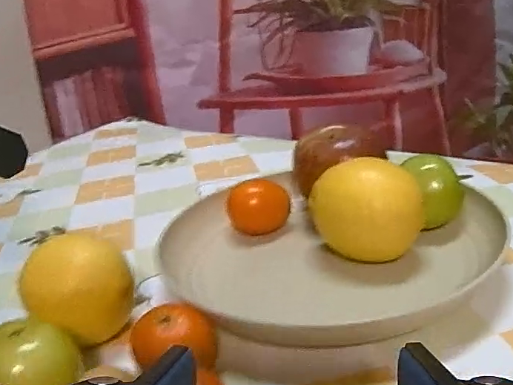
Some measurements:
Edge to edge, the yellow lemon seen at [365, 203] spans 6.2cm.
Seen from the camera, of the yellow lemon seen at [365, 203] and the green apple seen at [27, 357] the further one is the yellow lemon.
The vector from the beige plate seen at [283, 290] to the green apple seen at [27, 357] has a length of 14.0cm.
